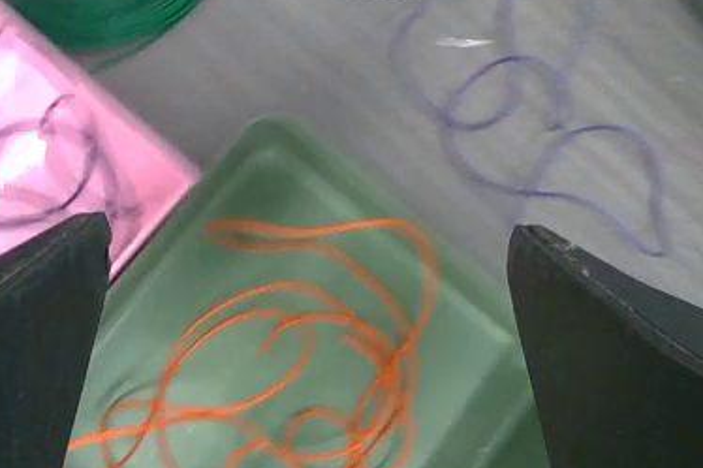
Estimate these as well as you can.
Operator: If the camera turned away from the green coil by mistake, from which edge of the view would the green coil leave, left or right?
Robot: left
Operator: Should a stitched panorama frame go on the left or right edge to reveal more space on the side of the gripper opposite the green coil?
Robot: right
